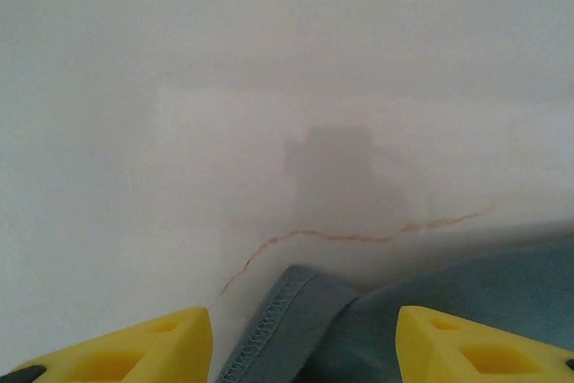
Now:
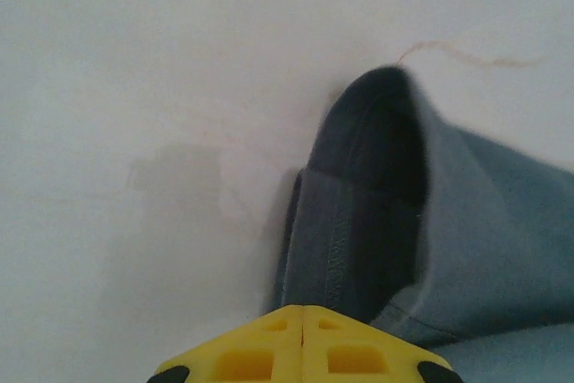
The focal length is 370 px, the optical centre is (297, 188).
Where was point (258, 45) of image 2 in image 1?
[66, 291]
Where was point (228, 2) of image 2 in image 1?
[26, 255]
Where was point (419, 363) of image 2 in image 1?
on the gripper
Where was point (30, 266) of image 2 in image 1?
out of view
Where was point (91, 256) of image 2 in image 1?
out of view
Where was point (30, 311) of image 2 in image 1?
out of view
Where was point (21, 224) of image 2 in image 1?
out of view
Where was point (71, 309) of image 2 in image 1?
out of view
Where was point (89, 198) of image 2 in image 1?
out of view
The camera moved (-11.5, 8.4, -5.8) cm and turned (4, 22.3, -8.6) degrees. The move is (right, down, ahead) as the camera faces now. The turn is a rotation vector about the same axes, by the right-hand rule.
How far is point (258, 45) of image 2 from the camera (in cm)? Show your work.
Match in image 1: (66, 291)
Lens distortion: small
With the camera's turn undone = (66, 291) rotated by (-4, -22.3, 8.6) degrees = (-255, 307)
Shift in x = -255 - 258 = -513 px
Pixels from centre = -255 - 297 = -552 px
Depth = (focal length · move right - pixels from centre · move ahead) / shift = (370 · (-11.5) - (-552) · (-5.8)) / (-513) = (-4255 - 3201.6) / (-513) = -7456.6 / (-513) = 14.5 cm
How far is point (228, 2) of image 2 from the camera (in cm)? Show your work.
Match in image 1: (26, 255)
Lens distortion: small
With the camera's turn undone = (26, 255) rotated by (-4, -22.3, 8.6) degrees = (-333, 247)
Shift in x = -333 - 228 = -561 px
Pixels from centre = -333 - 297 = -630 px
Depth = (focal length · move right - pixels from centre · move ahead) / shift = (370 · (-11.5) - (-630) · (-5.8)) / (-561) = (-4255 - 3654) / (-561) = -7909 / (-561) = 14.1 cm
